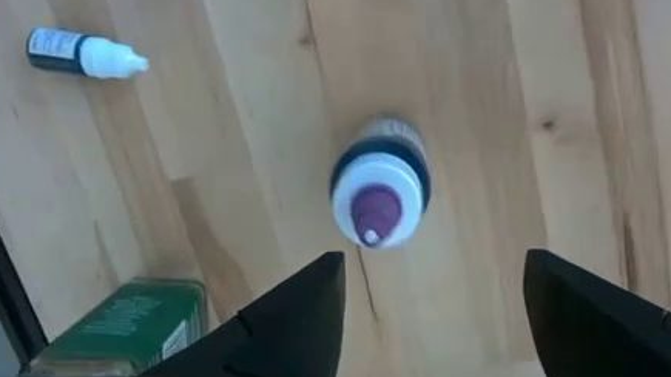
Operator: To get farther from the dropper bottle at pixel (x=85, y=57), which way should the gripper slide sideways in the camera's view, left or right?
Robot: right
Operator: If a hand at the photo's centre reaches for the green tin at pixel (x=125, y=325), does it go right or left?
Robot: left
